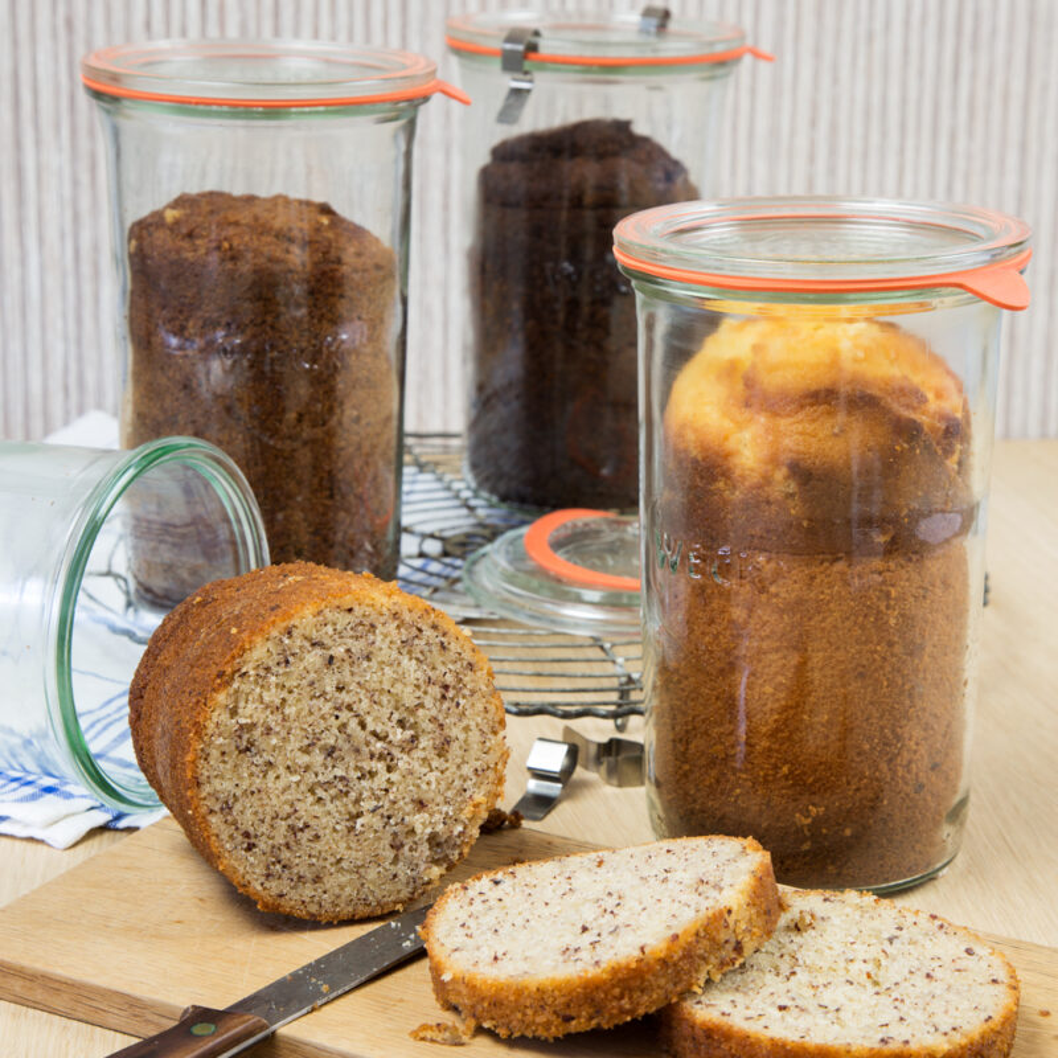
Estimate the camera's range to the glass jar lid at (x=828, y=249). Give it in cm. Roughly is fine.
70 centimeters

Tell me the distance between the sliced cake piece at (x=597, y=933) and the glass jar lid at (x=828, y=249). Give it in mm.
206 millimeters

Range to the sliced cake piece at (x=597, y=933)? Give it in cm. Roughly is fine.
62 centimeters

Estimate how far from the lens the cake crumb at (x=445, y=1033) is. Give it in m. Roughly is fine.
0.61 meters

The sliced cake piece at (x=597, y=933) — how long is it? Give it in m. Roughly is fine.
0.09 meters

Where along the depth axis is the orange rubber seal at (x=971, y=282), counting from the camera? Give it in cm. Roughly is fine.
63 centimeters

